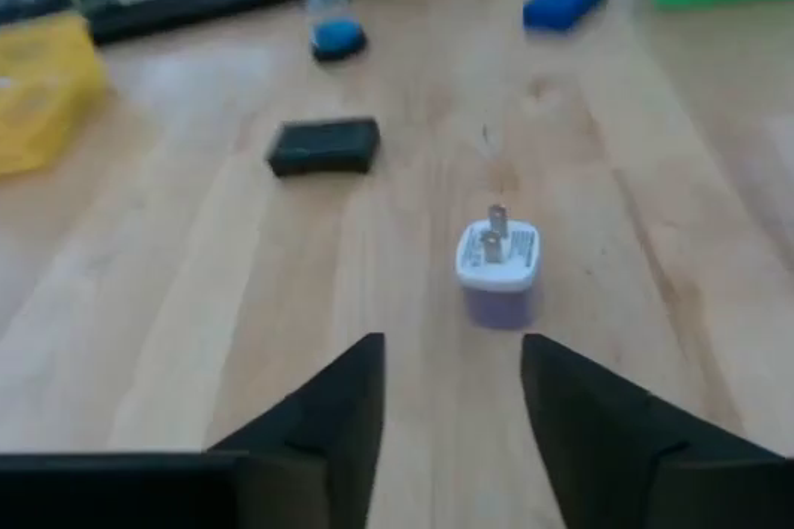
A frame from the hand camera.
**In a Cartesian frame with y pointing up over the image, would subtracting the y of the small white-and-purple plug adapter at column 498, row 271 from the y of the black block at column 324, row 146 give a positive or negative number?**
positive

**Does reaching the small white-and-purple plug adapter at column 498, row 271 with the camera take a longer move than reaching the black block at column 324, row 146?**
no

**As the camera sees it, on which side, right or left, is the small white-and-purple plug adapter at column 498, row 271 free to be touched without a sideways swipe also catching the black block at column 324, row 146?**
right

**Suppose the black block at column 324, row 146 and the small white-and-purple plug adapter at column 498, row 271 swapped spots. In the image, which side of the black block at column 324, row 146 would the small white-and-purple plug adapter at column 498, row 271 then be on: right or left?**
left

